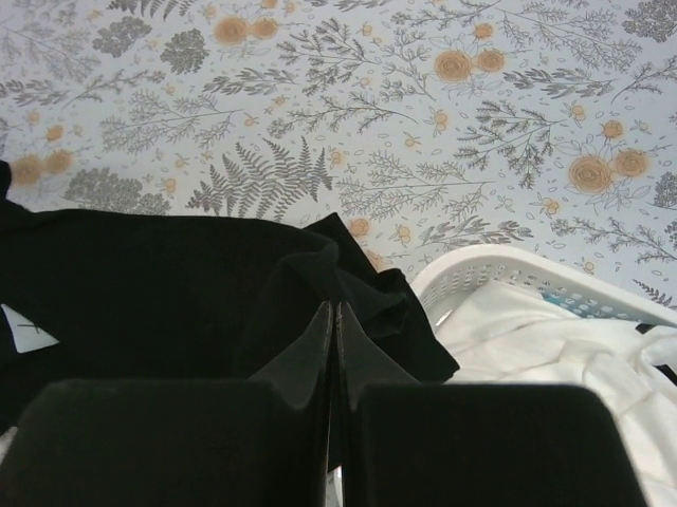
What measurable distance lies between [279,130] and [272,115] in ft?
0.069

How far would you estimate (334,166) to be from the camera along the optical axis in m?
0.433

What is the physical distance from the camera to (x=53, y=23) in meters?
0.517

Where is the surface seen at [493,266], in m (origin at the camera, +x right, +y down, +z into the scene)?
(0.119, 0.007, 0.320)

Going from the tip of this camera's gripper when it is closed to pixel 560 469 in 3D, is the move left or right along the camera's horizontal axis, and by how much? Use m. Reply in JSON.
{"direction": "right", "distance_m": 0.018}

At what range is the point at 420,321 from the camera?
296 millimetres

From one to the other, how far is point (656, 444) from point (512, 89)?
343 millimetres

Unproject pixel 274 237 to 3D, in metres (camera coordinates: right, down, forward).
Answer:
(-0.063, -0.021, 0.410)

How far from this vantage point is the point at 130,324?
1.281 ft

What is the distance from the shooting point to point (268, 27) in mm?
483

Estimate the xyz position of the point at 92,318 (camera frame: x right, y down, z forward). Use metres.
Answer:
(-0.235, 0.057, 0.392)

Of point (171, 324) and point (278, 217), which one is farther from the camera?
point (278, 217)

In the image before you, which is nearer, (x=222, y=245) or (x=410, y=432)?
(x=410, y=432)

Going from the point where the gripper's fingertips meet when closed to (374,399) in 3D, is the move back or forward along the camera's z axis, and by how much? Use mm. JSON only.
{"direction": "back", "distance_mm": 115}

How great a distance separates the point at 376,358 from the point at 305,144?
38.1 centimetres

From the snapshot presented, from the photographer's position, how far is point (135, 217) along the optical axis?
16.85 inches

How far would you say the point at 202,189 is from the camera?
1.449ft

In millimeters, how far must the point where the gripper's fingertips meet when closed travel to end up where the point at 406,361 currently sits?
158

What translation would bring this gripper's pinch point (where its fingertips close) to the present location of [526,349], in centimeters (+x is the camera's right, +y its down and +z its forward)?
(14.5, 5.1, 16.7)

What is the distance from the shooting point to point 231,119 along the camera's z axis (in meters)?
0.458

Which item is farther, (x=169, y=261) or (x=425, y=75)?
(x=425, y=75)

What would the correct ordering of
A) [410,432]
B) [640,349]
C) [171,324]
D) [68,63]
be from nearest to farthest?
[410,432], [640,349], [171,324], [68,63]

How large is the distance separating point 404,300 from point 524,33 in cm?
35.2

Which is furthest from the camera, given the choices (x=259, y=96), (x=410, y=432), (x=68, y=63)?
(x=68, y=63)

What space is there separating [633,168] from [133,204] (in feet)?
1.677

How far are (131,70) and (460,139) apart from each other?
0.390 metres

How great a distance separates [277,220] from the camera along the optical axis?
1.393ft
